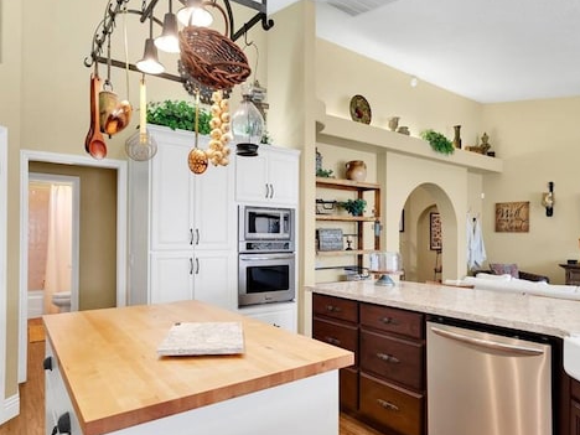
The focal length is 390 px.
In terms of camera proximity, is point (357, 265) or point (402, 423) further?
point (357, 265)

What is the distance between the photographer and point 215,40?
4.32 ft

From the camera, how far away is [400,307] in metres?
2.51

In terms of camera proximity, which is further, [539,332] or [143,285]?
[143,285]

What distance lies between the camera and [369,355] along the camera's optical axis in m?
2.69

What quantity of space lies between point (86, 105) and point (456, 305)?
10.7ft

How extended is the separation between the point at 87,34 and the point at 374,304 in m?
3.31

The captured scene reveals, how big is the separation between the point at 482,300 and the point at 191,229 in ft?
7.14

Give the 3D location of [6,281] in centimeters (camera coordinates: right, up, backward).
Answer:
(-210, -48, -270)

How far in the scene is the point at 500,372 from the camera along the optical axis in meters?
2.03

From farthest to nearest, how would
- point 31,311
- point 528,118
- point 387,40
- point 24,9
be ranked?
1. point 528,118
2. point 31,311
3. point 387,40
4. point 24,9

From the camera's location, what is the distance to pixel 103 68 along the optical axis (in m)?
3.44

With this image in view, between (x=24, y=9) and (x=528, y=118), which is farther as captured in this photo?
(x=528, y=118)

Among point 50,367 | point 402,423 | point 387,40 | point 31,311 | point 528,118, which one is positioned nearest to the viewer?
point 50,367

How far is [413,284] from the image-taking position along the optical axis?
131 inches

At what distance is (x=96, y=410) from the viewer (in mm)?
878

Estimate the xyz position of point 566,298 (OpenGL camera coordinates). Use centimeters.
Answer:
(188, -56, -282)

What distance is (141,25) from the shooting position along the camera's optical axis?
3.66 meters

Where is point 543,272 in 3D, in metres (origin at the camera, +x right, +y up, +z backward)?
(4.05, -0.89, -6.59)

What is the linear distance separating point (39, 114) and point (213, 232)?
5.71 feet

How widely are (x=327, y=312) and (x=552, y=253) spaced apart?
5223mm

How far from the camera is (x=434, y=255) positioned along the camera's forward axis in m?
8.10

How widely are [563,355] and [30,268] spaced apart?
671cm
